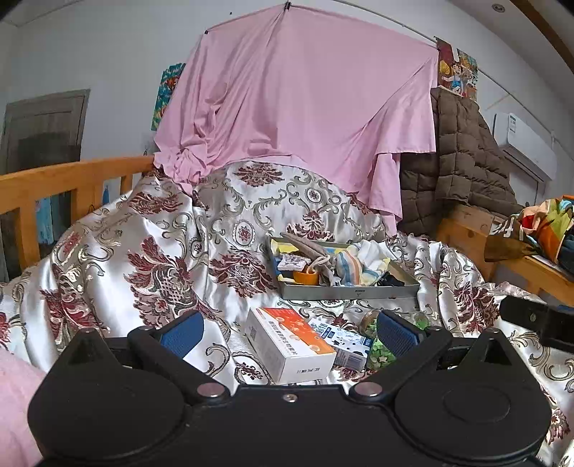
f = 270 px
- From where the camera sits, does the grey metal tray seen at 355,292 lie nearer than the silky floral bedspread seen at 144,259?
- no
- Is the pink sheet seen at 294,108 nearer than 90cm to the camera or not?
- no
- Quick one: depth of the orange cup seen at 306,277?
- about 55.7cm
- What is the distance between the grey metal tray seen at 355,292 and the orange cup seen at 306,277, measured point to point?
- about 11.8cm
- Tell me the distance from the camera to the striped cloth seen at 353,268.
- about 59.9cm
